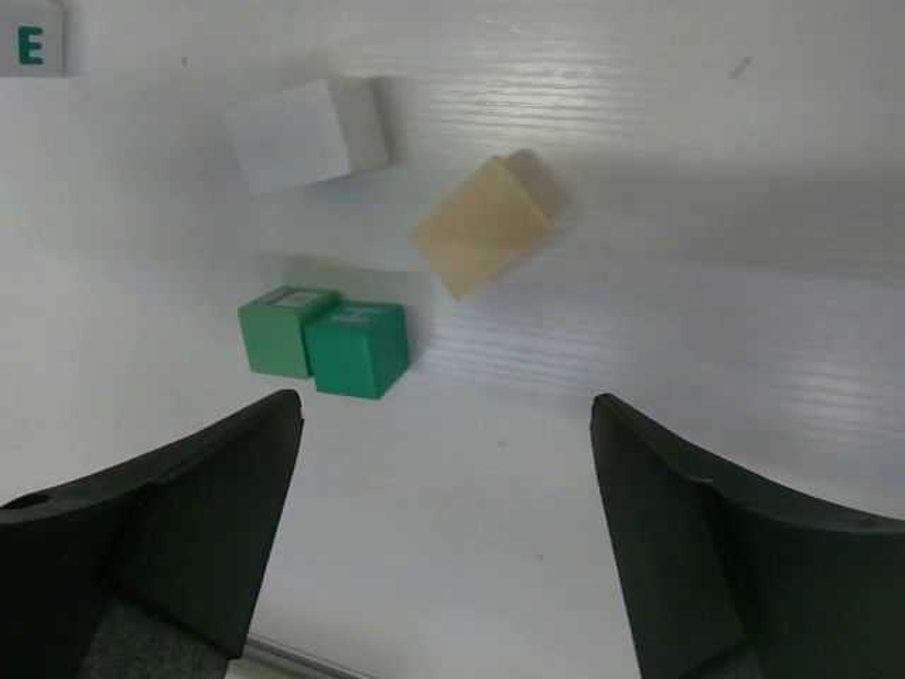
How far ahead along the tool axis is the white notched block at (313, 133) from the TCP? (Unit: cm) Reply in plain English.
Along the tool axis, the white notched block at (313, 133) sits beyond the tool tip by 8.4 cm.
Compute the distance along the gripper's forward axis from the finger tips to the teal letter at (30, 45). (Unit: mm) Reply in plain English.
The approach depth from the fingertips to the teal letter at (30, 45) is about 152 mm.
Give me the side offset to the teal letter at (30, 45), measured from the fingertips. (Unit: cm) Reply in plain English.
Measured left/right from the fingertips, the teal letter at (30, 45) sits 17.3 cm to the left.
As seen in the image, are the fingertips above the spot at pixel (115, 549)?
Yes.
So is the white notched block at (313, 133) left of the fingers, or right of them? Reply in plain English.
Horizontally, the white notched block at (313, 133) is offset from the gripper to the left.
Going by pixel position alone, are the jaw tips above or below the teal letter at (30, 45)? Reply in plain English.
In the photo, the jaw tips are below the teal letter at (30, 45).
